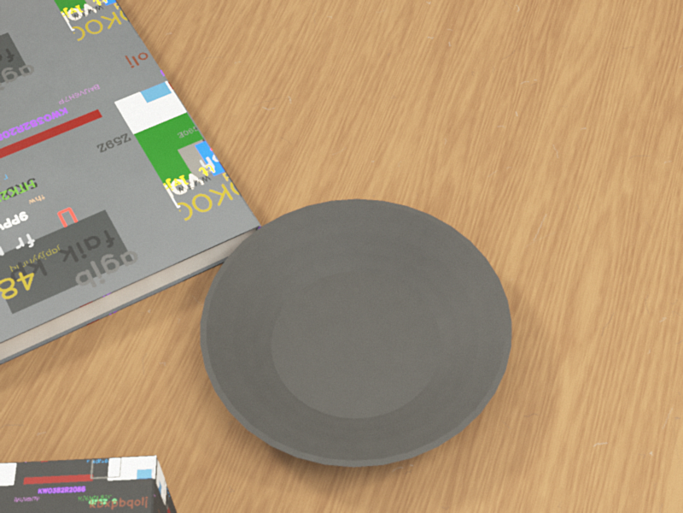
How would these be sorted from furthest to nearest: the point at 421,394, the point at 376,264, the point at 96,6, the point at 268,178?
the point at 96,6 → the point at 268,178 → the point at 376,264 → the point at 421,394

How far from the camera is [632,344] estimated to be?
0.55m

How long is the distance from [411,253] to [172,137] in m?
0.15

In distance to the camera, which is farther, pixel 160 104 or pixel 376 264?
pixel 160 104

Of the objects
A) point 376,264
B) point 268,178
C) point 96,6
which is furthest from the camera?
point 96,6

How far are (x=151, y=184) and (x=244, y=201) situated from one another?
0.05 m

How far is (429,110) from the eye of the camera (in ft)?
2.10

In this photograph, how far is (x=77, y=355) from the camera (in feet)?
1.82

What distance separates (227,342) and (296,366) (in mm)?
35

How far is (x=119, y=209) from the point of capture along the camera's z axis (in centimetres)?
58.4

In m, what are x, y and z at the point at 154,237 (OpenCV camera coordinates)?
(-0.094, -0.010, 0.573)

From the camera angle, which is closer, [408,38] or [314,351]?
[314,351]

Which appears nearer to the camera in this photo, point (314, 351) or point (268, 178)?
point (314, 351)

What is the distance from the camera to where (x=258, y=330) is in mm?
552

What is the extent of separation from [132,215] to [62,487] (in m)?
0.18

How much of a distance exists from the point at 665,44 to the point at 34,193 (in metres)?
0.37

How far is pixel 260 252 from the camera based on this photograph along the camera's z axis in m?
0.57

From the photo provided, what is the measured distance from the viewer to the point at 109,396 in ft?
1.78

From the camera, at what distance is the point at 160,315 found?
0.57 metres

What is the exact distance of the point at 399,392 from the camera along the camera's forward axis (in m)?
0.54

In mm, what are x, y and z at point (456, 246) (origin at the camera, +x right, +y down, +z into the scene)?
(57, -5, 563)

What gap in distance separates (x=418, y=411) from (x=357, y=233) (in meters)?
0.10

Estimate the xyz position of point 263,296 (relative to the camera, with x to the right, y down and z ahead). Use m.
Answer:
(-0.039, 0.020, 0.561)
